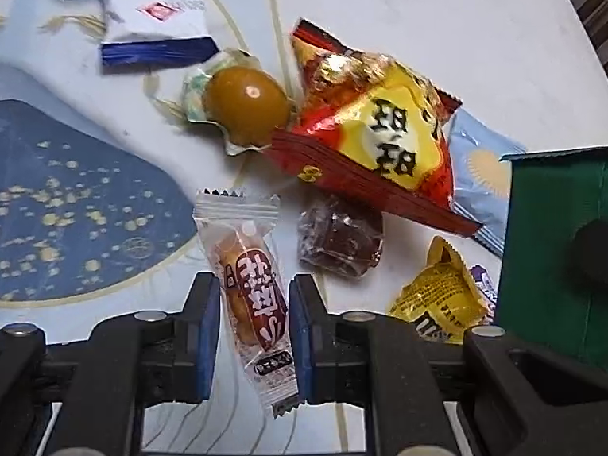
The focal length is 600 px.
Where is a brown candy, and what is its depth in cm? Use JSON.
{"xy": [337, 241], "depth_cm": 26.6}
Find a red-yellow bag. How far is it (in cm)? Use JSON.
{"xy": [379, 125], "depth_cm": 26.1}
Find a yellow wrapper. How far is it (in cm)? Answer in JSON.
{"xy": [441, 299], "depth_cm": 25.7}
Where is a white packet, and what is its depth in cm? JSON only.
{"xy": [152, 13], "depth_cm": 30.8}
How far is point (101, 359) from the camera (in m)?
0.09
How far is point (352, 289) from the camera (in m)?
0.28
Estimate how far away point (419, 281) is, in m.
0.28
